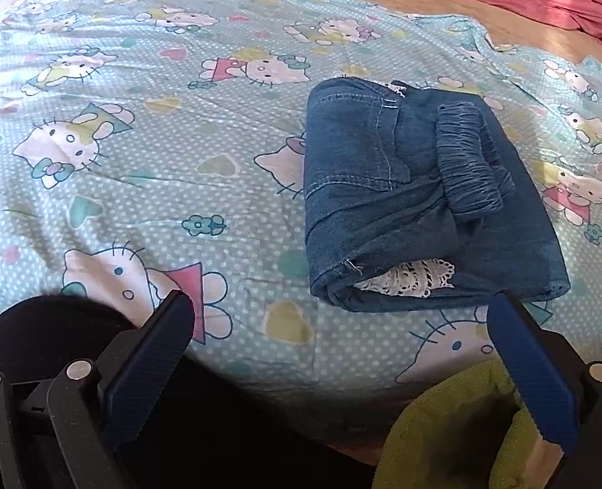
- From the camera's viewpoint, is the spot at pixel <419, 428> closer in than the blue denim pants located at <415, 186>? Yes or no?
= Yes
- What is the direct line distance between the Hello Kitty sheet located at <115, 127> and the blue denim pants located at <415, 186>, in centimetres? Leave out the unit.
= 25.6
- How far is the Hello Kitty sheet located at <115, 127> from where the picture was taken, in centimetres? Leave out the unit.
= 28.2
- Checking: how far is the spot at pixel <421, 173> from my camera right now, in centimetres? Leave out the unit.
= 21.6
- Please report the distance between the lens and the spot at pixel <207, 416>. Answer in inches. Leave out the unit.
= 7.1
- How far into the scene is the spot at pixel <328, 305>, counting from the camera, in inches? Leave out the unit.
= 8.7
